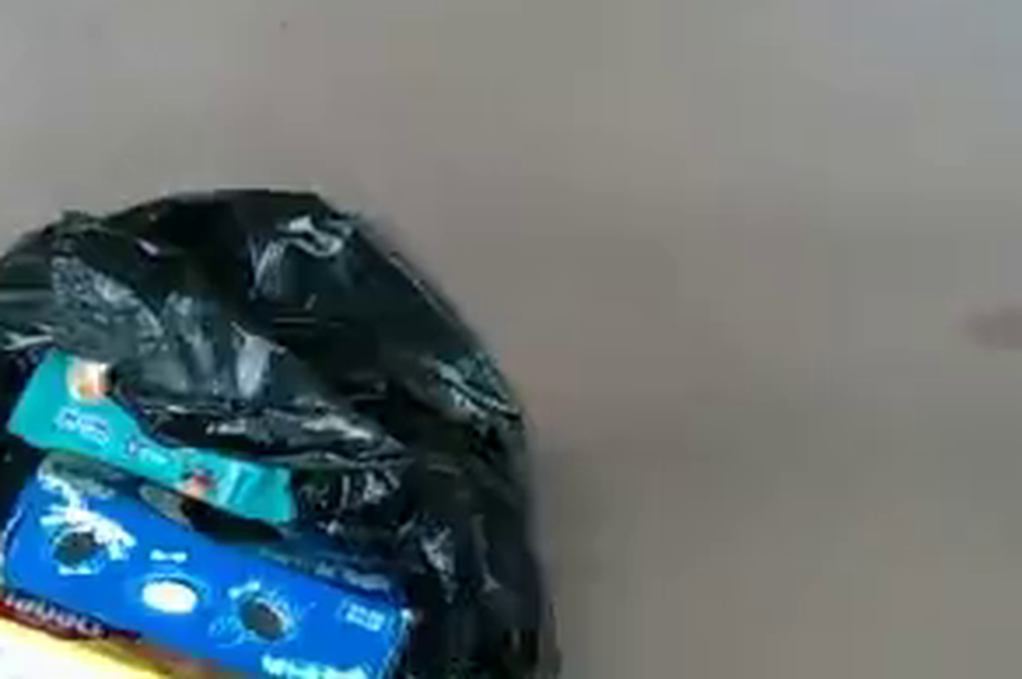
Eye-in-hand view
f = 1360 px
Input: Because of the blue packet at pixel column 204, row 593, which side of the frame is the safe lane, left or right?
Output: Right.
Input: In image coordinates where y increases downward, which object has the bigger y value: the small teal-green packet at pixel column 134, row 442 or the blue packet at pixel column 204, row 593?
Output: The blue packet.
